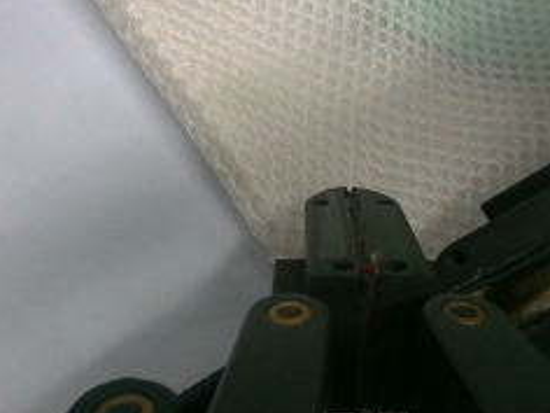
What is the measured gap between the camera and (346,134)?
12.6cm

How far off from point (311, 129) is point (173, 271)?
4.7 cm

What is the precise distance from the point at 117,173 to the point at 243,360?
0.070 meters

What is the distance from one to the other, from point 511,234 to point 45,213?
9.6 cm

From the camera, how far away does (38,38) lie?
12.9 cm

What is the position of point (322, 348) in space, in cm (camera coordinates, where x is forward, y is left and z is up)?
(6.2, -0.6, -1.8)

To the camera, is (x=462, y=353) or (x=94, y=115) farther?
(x=94, y=115)

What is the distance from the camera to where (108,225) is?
113 millimetres

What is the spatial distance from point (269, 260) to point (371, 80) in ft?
0.186

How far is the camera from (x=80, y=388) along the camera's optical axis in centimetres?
10.0

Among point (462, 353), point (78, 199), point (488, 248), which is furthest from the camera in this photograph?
point (78, 199)

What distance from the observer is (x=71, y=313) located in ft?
0.345

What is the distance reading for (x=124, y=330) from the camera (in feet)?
0.344

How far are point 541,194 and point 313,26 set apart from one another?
7.4 cm

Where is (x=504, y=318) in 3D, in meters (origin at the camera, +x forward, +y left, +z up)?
(0.066, -0.031, -0.015)

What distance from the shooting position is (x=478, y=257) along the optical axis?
0.309 feet

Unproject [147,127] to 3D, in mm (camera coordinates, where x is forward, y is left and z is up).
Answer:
(122, 30, 19)

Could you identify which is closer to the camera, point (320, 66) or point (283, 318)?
point (283, 318)

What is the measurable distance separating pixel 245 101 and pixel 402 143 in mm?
41

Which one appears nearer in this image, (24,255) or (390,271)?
(390,271)

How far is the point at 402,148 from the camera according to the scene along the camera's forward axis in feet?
0.417

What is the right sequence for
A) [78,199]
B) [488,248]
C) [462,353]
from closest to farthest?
[462,353] < [488,248] < [78,199]

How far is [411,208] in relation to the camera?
0.394 feet
